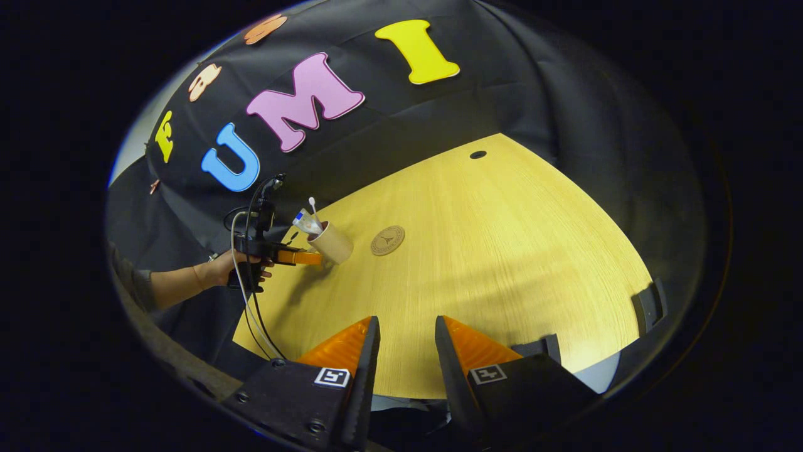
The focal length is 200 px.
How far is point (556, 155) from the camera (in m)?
0.500
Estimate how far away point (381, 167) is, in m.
0.712
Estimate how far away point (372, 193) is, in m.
0.702
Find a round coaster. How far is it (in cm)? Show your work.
Pixel: (386, 242)
Endpoints: (372, 252), (402, 229)
Size in pixels = sqrt((402 - 372)^2 + (252 - 229)^2) = 38 px
Real size: about 8.7 cm
Depth = focal length * real size / size in pixels = 200 * 8.7 / 38 = 45.8 cm
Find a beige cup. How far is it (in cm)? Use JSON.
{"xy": [330, 242], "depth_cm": 44.4}
